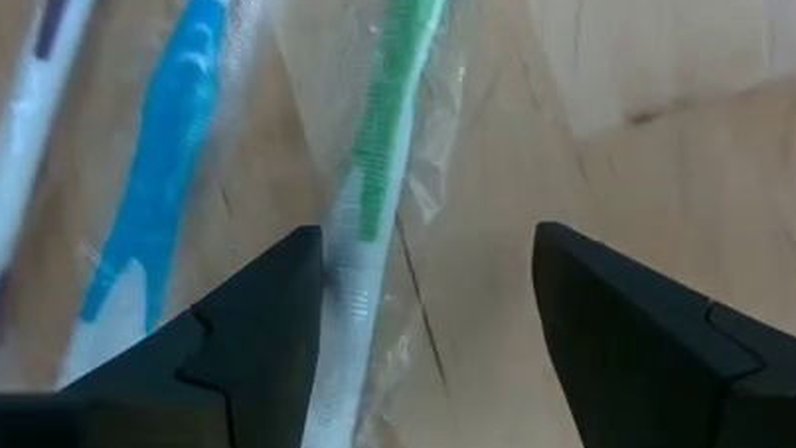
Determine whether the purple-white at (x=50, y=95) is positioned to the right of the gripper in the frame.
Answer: Nope
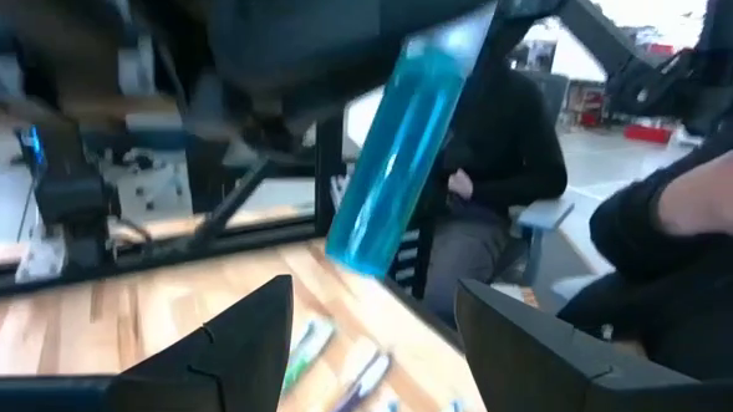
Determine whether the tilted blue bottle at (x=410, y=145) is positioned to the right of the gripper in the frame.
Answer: Yep
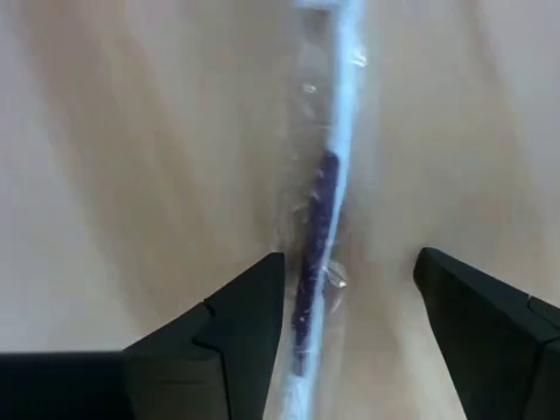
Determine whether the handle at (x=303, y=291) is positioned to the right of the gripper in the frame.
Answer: Nope
